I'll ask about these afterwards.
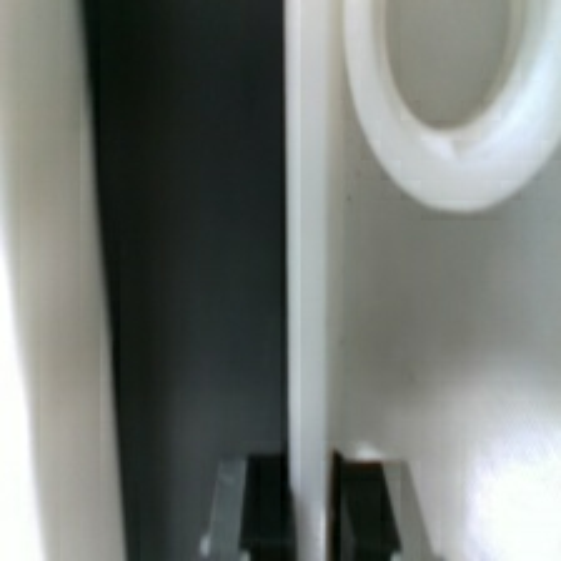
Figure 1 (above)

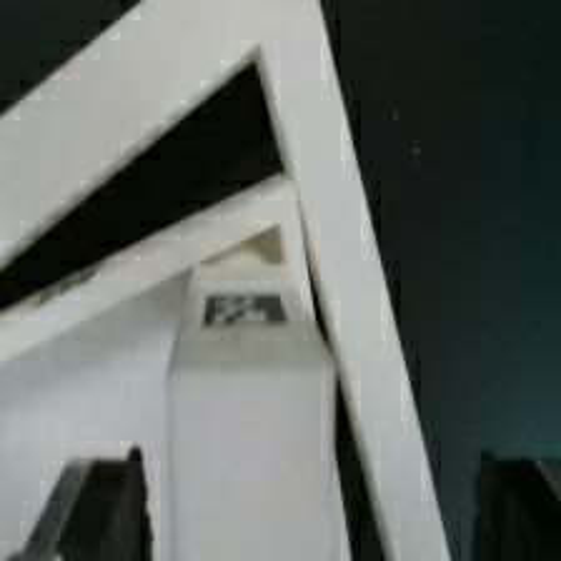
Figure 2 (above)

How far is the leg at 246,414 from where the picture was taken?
7.9 cm
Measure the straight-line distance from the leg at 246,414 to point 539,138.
16.2 cm
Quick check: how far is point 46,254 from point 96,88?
5.1 cm
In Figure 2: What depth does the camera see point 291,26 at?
12.7 cm
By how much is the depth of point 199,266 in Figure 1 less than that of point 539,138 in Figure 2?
6.0 cm
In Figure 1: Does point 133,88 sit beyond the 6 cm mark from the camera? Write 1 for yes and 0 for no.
1
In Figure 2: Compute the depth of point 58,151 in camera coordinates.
12.4 cm
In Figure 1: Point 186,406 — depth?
12.3 cm
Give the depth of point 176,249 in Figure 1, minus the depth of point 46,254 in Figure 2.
-3.5 cm
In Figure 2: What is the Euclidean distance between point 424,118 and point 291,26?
6.9 cm
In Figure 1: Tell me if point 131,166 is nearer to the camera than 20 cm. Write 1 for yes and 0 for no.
1
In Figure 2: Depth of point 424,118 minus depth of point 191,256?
2.8 cm
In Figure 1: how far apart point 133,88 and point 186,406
5.5 cm
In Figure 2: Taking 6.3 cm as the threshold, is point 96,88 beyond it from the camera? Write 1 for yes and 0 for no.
1
